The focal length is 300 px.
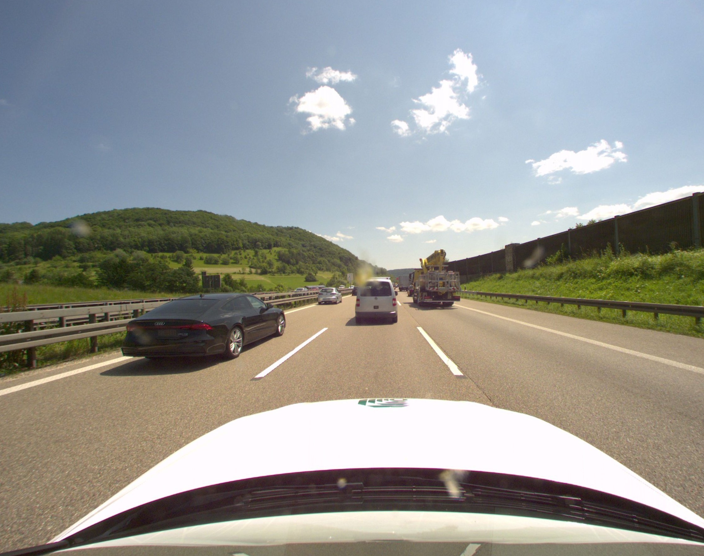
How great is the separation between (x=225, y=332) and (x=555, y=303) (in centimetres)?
1603

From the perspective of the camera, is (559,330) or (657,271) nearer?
(559,330)

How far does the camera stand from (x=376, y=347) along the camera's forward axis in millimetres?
7428

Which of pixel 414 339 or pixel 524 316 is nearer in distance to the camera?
pixel 414 339

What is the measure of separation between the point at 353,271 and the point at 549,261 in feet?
145

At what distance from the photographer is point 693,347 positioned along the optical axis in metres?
6.09

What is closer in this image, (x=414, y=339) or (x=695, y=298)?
(x=414, y=339)

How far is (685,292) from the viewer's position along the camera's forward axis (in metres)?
11.3

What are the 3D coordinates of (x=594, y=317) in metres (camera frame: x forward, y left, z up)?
(11.29, -9.73, -1.54)

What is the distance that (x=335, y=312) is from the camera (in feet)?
58.9

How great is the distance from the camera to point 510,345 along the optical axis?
7050mm

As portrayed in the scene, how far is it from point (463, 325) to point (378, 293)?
11.2 ft

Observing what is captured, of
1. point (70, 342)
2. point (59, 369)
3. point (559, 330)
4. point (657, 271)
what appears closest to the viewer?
point (59, 369)

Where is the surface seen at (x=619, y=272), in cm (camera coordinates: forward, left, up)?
(1589, -1518, 34)

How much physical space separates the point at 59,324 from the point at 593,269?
985 inches

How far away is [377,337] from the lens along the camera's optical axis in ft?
29.1

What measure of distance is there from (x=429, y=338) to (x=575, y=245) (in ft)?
72.7

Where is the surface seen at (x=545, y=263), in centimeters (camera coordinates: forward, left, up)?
(2784, -1882, 140)

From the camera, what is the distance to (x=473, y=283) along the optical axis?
4274 centimetres

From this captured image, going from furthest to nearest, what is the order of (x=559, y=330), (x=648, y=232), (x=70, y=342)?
1. (x=648, y=232)
2. (x=559, y=330)
3. (x=70, y=342)

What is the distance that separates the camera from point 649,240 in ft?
54.5

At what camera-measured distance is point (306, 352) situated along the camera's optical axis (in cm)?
707

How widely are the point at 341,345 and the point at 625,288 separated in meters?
15.9
